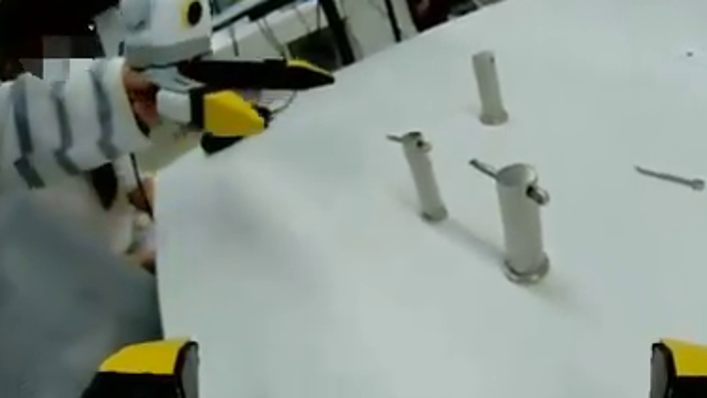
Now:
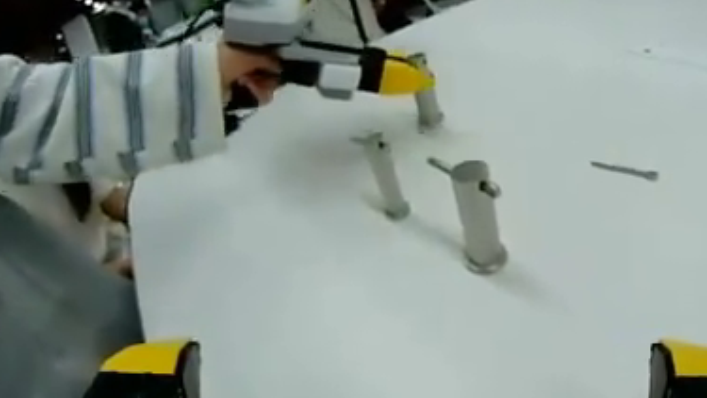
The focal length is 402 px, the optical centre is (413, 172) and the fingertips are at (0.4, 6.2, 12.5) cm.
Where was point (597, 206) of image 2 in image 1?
[641, 214]
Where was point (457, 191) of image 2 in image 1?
[501, 195]
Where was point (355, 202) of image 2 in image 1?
[391, 203]
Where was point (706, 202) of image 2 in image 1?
out of view
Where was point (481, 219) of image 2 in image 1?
[525, 226]
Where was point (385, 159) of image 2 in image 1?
[423, 159]
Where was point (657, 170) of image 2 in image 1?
[702, 179]
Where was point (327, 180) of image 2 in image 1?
[363, 179]
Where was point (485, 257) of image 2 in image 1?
[526, 266]
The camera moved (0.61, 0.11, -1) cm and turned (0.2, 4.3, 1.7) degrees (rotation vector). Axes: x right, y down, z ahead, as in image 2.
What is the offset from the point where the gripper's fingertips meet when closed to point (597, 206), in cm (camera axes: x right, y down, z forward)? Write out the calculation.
Match in image 1: (641, 214)
Lens distortion: too large to triangulate
Depth by eye ≈ 24.1 cm
Right of the camera ≈ 12.0 cm
Down from the camera ≈ 2.2 cm
From the fingertips = (right, down, depth) − fingertips = (12.0, 2.2, 24.1) − (0.4, 6.2, 12.5) = (11.6, -4.0, 11.6) cm
If I closed now, would that point be between the fingertips? no
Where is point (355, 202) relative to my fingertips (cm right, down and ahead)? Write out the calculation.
Match in image 1: (391, 203)
Lens distortion: small
Without the rotation = (391, 203) rotated by (-0.2, -4.3, -1.7) degrees = (362, 206)
Disparity in x = 362 − 355 = 7 px, too small to triangulate
Depth by eye ≈ 31.2 cm
Right of the camera = (x − centre x) × depth ÷ focal length = (355 − 413) × 31.2 ÷ 402 = -4.5 cm
Down from the camera = (y − centre y) × depth ÷ focal length = (202 − 172) × 31.2 ÷ 402 = 2.3 cm
From the fingertips = (right, down, depth) − fingertips = (-4.5, 2.3, 31.2) − (0.4, 6.2, 12.5) = (-4.9, -3.9, 18.7) cm
If I closed now, would that point be between the fingertips? no
